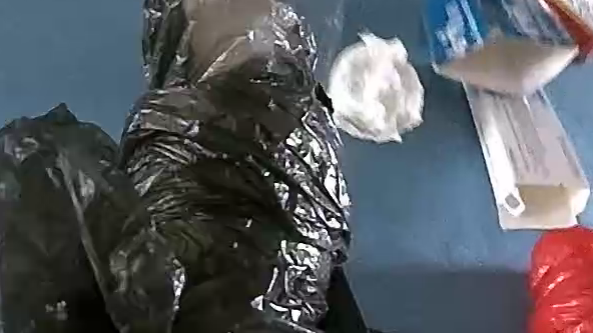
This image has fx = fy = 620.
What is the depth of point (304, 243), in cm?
9.9
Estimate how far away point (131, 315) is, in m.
0.070
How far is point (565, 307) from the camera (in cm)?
21.4
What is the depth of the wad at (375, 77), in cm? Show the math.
Real size ≈ 4.9 cm
Edge pixels: (375, 35), (375, 142)
Apparent size = 142 - 35 = 107 px
Distance from the camera = focal length * real size / apparent size = 620 * 4.9 / 107 = 28.4 cm
